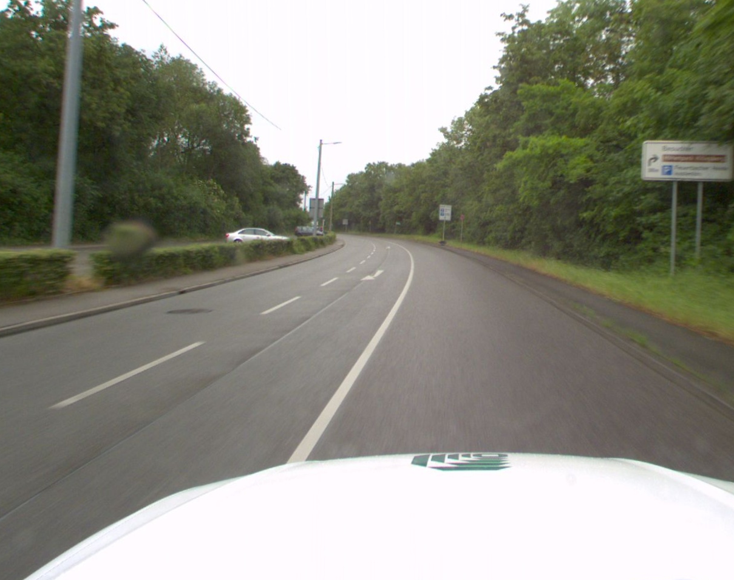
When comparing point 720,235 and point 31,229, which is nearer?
point 720,235

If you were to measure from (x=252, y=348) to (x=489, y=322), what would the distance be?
3.87 meters

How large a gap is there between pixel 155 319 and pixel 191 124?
68.0 metres

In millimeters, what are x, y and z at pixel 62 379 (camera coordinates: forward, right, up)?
(6973, -3167, -901)

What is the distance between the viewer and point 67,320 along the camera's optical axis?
1135 centimetres

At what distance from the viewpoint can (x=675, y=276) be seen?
13310 millimetres

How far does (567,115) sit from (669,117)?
22.4ft

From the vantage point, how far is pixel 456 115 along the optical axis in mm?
72229

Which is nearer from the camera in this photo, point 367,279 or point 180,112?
point 367,279

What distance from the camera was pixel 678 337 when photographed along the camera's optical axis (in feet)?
23.9

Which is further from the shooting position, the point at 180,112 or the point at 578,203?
the point at 180,112

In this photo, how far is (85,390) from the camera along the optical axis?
6355 mm

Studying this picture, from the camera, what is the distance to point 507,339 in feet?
27.0

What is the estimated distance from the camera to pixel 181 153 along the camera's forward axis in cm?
7008

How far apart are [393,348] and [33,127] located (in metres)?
42.8

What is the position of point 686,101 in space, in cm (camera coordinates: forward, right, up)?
(1583, 949, 547)

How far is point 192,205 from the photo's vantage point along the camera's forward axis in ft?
184

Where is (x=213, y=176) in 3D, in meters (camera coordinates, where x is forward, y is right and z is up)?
(77.91, -18.98, 14.56)

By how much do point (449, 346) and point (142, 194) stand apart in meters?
51.6

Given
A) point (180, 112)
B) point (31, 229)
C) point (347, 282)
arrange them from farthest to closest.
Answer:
point (180, 112) > point (31, 229) > point (347, 282)

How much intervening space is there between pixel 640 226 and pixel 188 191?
47.0 metres

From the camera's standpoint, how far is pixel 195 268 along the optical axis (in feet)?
69.5

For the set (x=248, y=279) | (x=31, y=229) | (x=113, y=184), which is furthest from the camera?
(x=113, y=184)
